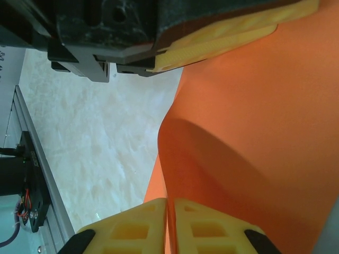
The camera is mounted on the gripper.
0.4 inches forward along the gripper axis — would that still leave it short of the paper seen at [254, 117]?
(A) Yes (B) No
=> (A)
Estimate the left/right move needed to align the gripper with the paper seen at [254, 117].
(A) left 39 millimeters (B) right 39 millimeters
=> (B)
